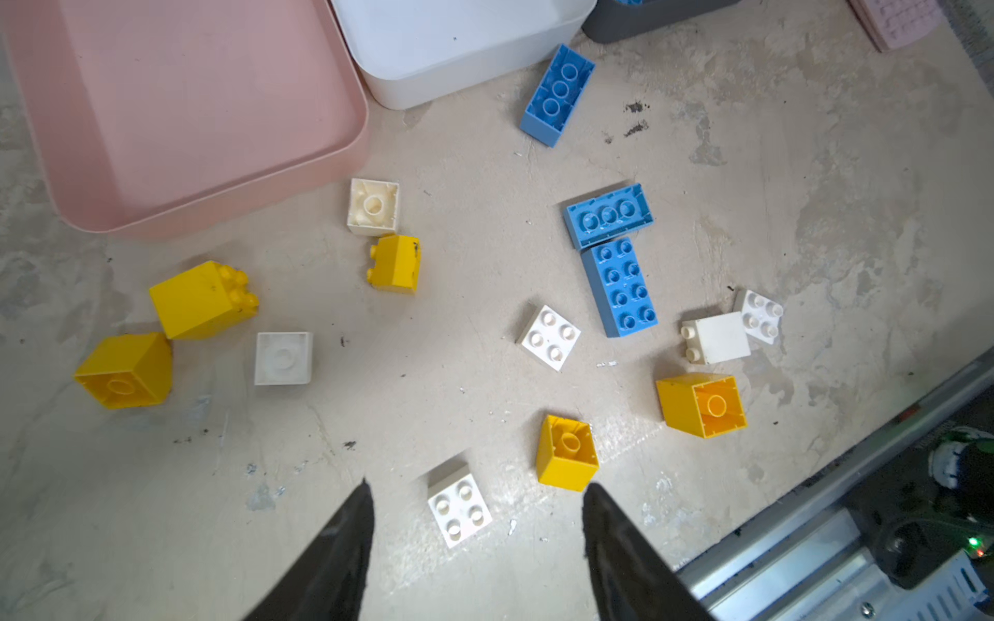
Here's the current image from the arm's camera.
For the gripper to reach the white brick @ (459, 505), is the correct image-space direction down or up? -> down
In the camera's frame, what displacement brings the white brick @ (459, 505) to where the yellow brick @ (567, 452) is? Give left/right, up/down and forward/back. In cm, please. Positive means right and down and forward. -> [7.0, -2.8, 0.8]
